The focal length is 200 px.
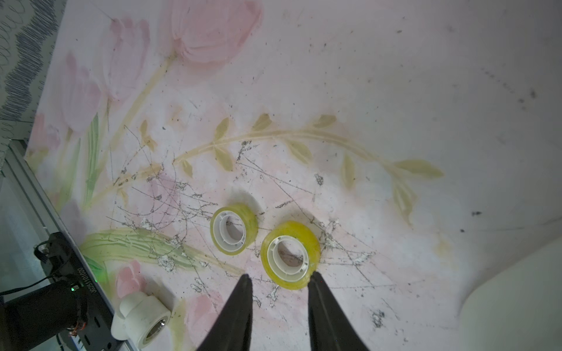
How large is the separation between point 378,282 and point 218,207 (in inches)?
6.15

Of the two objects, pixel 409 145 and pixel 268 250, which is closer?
pixel 409 145

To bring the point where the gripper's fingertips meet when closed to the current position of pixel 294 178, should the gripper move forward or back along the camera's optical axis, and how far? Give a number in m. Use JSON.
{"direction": "forward", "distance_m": 0.080}

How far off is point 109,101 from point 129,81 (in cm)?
4.5

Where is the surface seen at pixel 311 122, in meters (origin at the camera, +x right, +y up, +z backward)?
(0.029, 0.040, -0.167)

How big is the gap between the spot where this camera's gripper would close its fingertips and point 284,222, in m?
0.081

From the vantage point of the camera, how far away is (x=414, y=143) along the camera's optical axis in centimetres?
14.2

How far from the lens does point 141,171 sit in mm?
243

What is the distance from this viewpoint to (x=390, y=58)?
0.146 m

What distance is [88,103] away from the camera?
27.5 centimetres

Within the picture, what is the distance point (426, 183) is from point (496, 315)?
0.089m

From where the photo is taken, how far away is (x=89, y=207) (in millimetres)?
284

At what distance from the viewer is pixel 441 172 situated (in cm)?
13.7

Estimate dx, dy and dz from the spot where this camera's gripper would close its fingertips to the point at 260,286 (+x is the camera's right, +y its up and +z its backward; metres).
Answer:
(-0.018, -0.053, -0.096)

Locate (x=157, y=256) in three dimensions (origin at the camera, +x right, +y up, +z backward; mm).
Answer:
(-146, -96, -239)

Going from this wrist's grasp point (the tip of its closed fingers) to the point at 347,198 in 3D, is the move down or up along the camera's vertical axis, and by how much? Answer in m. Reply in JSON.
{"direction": "up", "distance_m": 0.030}

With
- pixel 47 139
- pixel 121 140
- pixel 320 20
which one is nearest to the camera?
pixel 320 20

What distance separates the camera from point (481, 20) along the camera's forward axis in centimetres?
12.7

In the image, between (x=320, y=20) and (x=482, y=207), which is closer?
(x=482, y=207)

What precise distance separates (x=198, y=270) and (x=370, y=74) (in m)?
0.243

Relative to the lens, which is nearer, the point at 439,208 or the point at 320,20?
the point at 439,208

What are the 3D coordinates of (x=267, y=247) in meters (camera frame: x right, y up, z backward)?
(-0.008, -0.060, -0.167)

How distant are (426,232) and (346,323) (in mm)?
114

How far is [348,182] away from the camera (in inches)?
6.26

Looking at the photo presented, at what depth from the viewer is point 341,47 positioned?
15.7cm

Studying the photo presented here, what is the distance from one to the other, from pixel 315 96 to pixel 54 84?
0.404m

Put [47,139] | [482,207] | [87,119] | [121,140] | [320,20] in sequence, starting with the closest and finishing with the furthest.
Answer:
[482,207], [320,20], [121,140], [87,119], [47,139]
